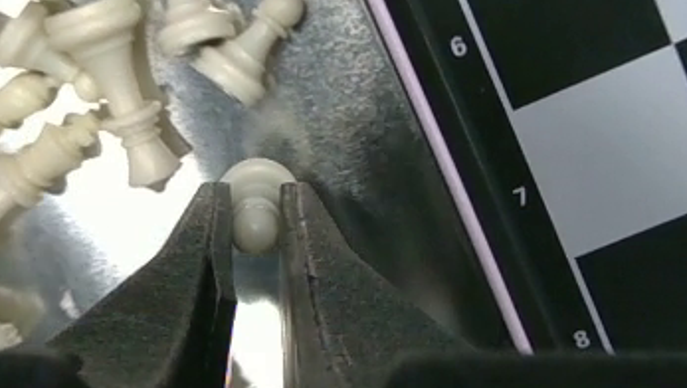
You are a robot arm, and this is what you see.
Operator: Is pixel (331,351) nearer the camera than pixel (26,159), or is it the reverse?
Robot: pixel (331,351)
Operator: What's the distance from my viewpoint to pixel (256,103) (centimetres)?
Robot: 17.7
Operator: Say whether pixel (262,208) is located less than 7 centimetres from the camera that shot this.
Robot: no
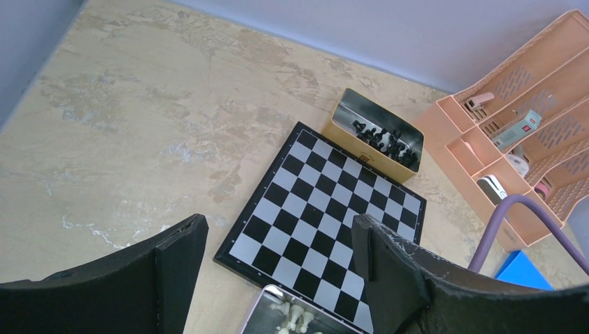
Operator: Is pixel (333,292) nearer the camera than pixel (336,90), or is it the reverse?
Robot: pixel (333,292)
Operator: What's the distance from my viewpoint to pixel (61,136) (centimetres)?
Robot: 39.7
Operator: Say whether pixel (329,312) is located less than 20 centimetres from the camera that shot this.
Robot: no
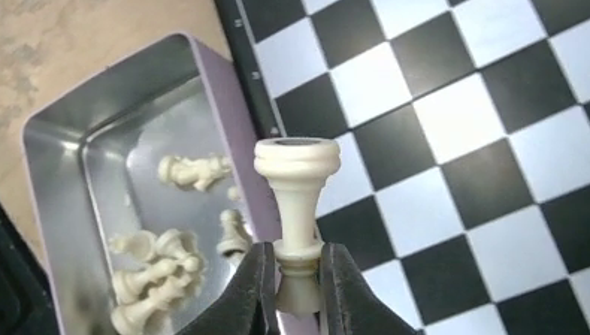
Operator: What's the distance from my viewpoint to pixel (466,228) (centimetres)?
Robot: 27.5
Operator: Say whether pixel (366,157) is located less than 20 centimetres from the camera that shot this.
Robot: no
